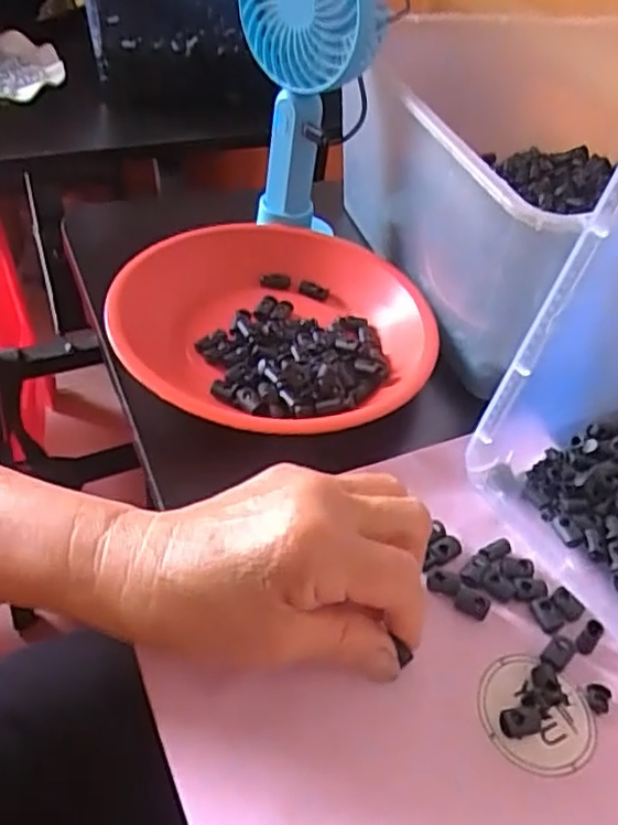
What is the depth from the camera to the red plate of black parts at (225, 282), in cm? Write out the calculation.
Edges: (103, 325), (437, 325)
Real size across the line of sight ≈ 20.7 cm
Size in pixels = 437 - 103 = 334 px
Focal length ≈ 750 px
Depth = focal length · real size / size in pixels = 750 · 20.7 / 334 = 46.5 cm
